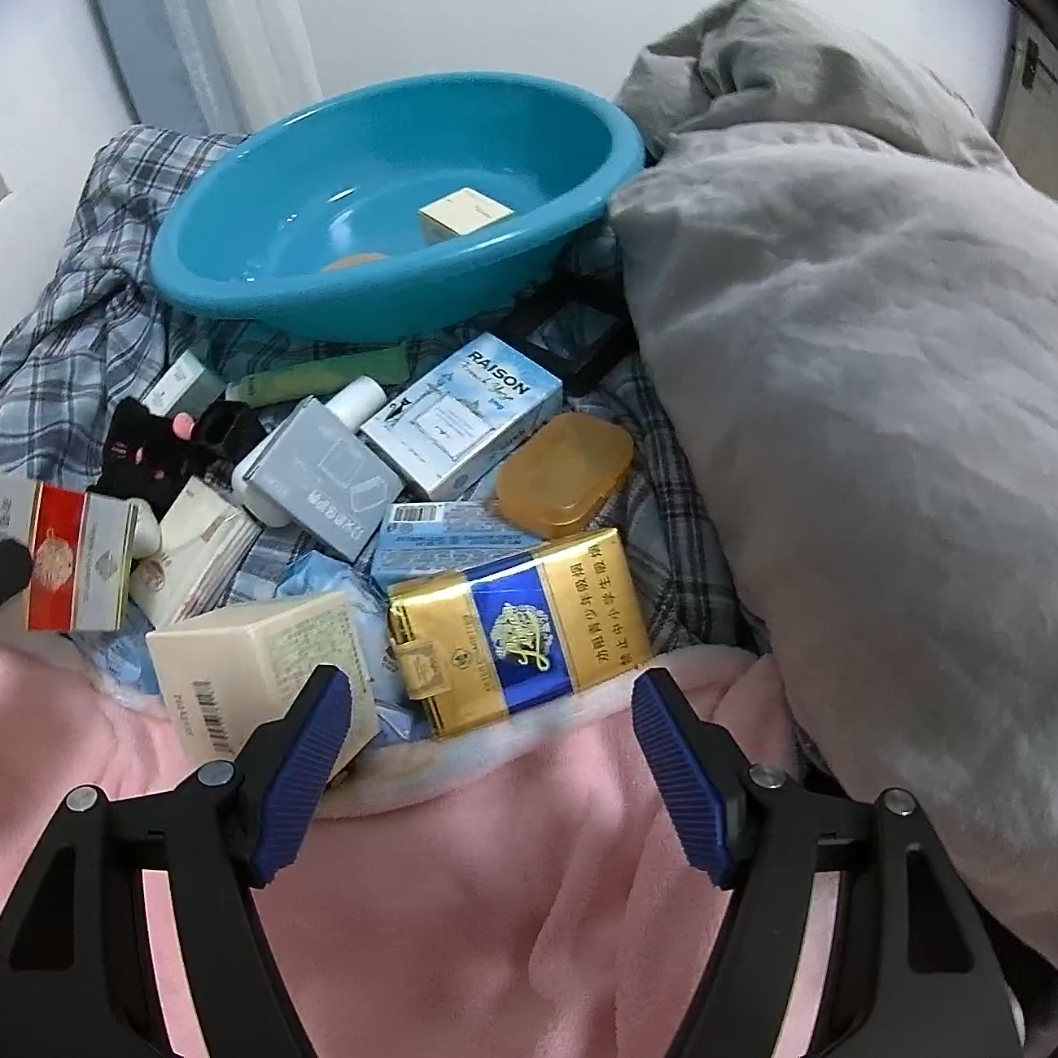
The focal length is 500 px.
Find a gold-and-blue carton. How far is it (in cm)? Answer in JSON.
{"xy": [491, 640], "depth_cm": 16.6}
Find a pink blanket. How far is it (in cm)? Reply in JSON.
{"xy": [531, 909], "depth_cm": 13.8}
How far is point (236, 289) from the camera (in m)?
0.202
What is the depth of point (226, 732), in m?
0.135
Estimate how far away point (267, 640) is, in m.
0.134
